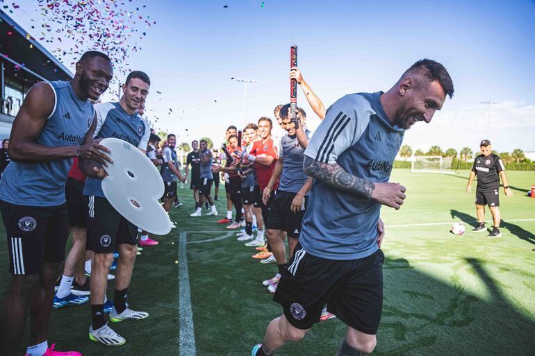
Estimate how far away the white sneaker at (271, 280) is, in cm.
445.7
